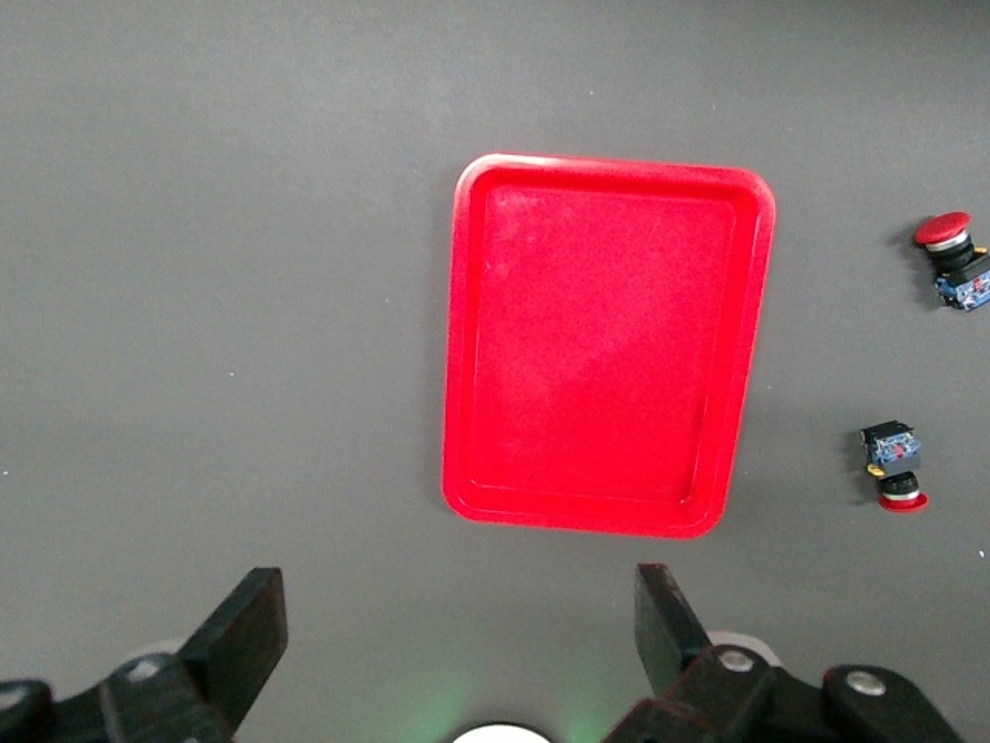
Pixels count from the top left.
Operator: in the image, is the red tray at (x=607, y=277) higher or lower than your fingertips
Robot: higher
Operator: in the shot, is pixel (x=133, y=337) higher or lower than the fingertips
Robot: higher
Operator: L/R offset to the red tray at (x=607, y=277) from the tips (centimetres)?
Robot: right by 10.5 cm
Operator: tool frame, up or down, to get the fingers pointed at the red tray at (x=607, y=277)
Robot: up
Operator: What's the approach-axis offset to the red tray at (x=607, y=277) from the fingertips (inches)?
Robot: 15.0 in
